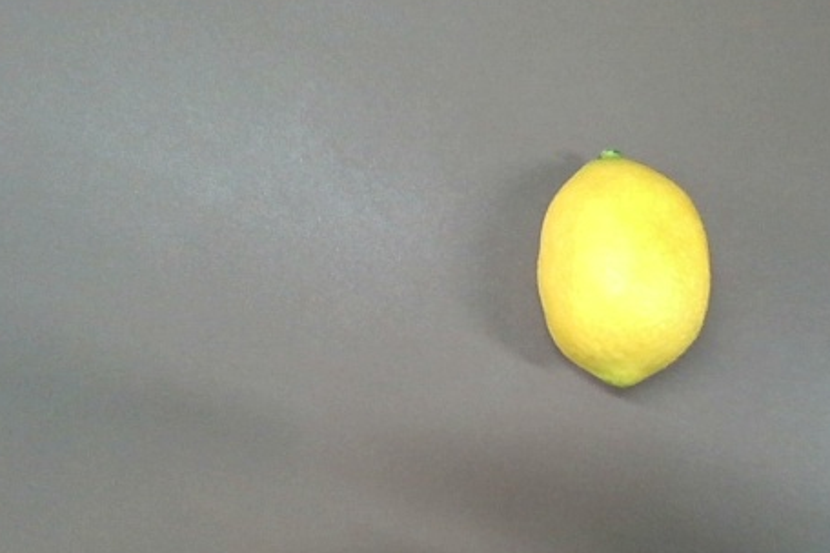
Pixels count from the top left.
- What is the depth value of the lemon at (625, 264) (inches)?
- 9.8 in
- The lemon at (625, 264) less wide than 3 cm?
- no
